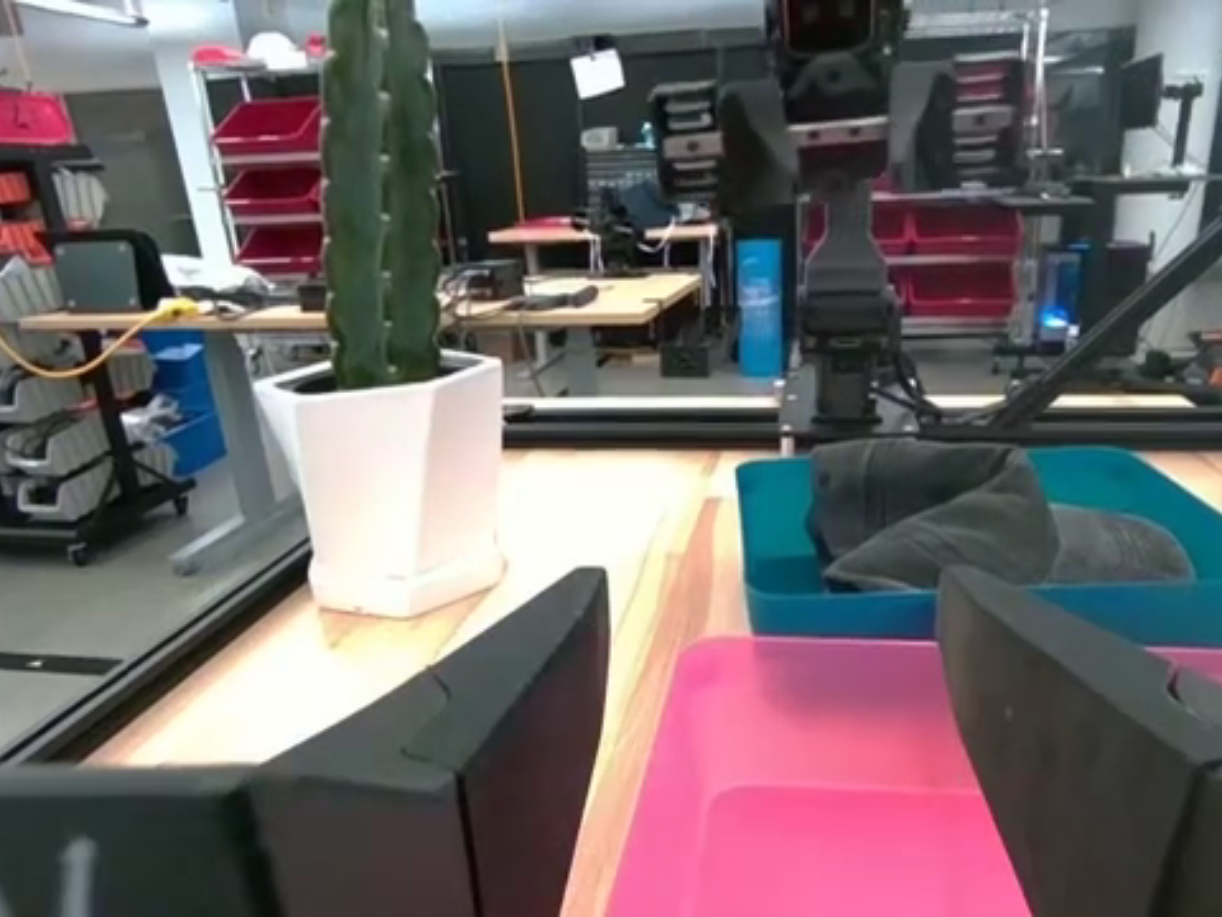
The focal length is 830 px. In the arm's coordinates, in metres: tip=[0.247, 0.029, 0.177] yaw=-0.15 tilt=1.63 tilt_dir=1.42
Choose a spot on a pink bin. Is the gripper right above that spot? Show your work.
Pink bin: at (813, 813)
Going straight down, the gripper lands: below the picture
Offset right in the picture: about 0.030 m
Offset up in the picture: about 0.188 m
Picture right, in the arm's axes = (cos(yaw), sin(yaw)) = (cos(-0.15), sin(-0.15)) = (0.989, -0.149)
Picture up, in the arm's axes = (-sin(yaw), cos(yaw)) = (0.149, 0.989)
Move = offset right * picture right + offset up * picture up = 0.030 * (0.989, -0.149) + 0.188 * (0.149, 0.989) = (0.058, 0.181) m
Goal = tip + move = (0.247, 0.029) + (0.058, 0.181) = (0.305, 0.210) m
Length of the move = sqrt(0.058^2 + 0.181^2) = 0.190 m
Lined up (within 0.02 m)? 0.190 >= 0.02, so no
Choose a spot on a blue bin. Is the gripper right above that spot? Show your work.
Blue bin: at (1215, 612)
Going straight down, the gripper lands: below the picture
Offset right in the picture: about 0.222 m
Offset up in the picture: about 0.244 m
Picture right, in the arm's axes = (cos(yaw), sin(yaw)) = (cos(-0.15), sin(-0.15)) = (0.989, -0.149)
Picture up, in the arm's axes = (-sin(yaw), cos(yaw)) = (0.149, 0.989)
Move = offset right * picture right + offset up * picture up = 0.222 * (0.989, -0.149) + 0.244 * (0.149, 0.989) = (0.256, 0.208) m
Goal = tip + move = (0.247, 0.029) + (0.256, 0.208) = (0.503, 0.237) m
Length of the move = sqrt(0.256^2 + 0.208^2) = 0.330 m
Lined up (within 0.02 m)? 0.330 >= 0.02, so no
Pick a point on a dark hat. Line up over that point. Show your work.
Dark hat: at (927, 508)
Going straight down, the gripper lands: below the picture
Offset right in the picture: about 0.112 m
Offset up in the picture: about 0.338 m
Picture right, in the arm's axes = (cos(yaw), sin(yaw)) = (cos(-0.15), sin(-0.15)) = (0.989, -0.149)
Picture up, in the arm's axes = (-sin(yaw), cos(yaw)) = (0.149, 0.989)
Move = offset right * picture right + offset up * picture up = 0.112 * (0.989, -0.149) + 0.338 * (0.149, 0.989) = (0.161, 0.318) m
Goal = tip + move = (0.247, 0.029) + (0.161, 0.318) = (0.408, 0.347) m
Length of the move = sqrt(0.161^2 + 0.318^2) = 0.356 m
Lined up to begin with (within 0.02 m)? 0.356 >= 0.02, so no
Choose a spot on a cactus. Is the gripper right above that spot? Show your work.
Cactus: at (378, 141)
Going straight down, the gripper lands: below the picture
Offset right in the picture: about -0.189 m
Offset up in the picture: about 0.385 m
Picture right, in the arm's axes = (cos(yaw), sin(yaw)) = (cos(-0.15), sin(-0.15)) = (0.989, -0.149)
Picture up, in the arm's axes = (-sin(yaw), cos(yaw)) = (0.149, 0.989)
Move = offset right * picture right + offset up * picture up = -0.189 * (0.989, -0.149) + 0.385 * (0.149, 0.989) = (-0.130, 0.409) m
Goal = tip + move = (0.247, 0.029) + (-0.130, 0.409) = (0.117, 0.438) m
Length of the move = sqrt((-0.130)^2 + 0.409^2) = 0.429 m
Lined up (within 0.02 m)? 0.429 >= 0.02, so no
